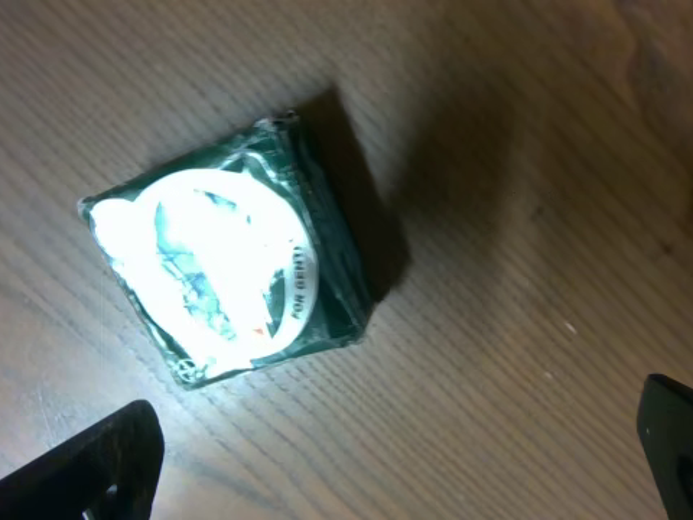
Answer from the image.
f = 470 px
range the spot at 406,299 to the spot at 630,347 (meters)	0.070
range the spot at 631,117 to the spot at 94,187 (meters)	0.160
viewer distance to the spot at 490,488 (meters)	0.163
line length the spot at 599,247 to the spot at 490,488 (meters)	0.094
